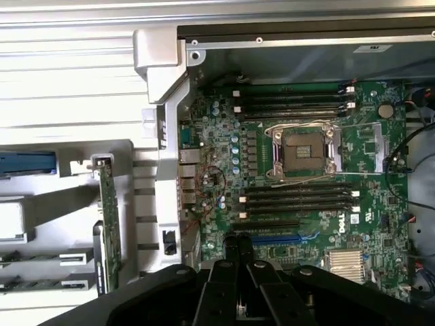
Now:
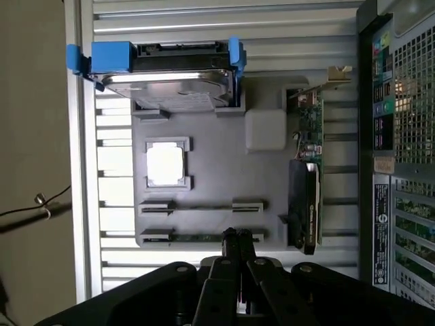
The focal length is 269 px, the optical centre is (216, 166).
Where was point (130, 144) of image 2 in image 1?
out of view
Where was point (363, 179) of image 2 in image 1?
hidden
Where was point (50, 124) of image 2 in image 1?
out of view
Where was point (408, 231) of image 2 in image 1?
hidden
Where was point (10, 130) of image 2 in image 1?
out of view
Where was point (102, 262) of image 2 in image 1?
out of view
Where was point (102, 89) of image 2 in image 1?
out of view
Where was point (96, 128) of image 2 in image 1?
out of view
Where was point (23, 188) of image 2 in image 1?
out of view
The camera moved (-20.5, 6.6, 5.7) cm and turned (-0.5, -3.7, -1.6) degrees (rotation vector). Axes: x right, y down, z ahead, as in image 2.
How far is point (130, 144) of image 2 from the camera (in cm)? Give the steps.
In image 1: out of view, so can't triangulate
Depth by eye ≈ 34.1 cm
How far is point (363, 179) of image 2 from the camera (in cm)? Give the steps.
In image 1: hidden, so can't triangulate
Depth by eye ≈ 30.9 cm
